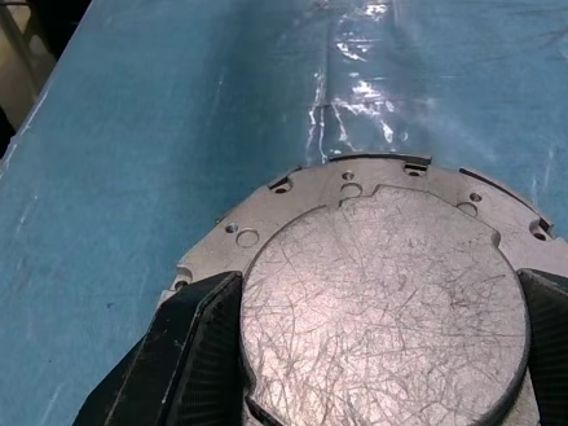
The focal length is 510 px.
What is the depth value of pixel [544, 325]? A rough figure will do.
~9 cm
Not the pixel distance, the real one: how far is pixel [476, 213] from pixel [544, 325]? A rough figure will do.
~3 cm
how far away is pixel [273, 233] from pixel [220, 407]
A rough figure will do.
~4 cm
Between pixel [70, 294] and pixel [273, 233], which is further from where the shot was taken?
Pixel [70, 294]
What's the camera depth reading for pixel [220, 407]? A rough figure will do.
~8 cm
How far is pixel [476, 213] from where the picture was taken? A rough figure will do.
~12 cm
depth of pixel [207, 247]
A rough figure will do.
~11 cm
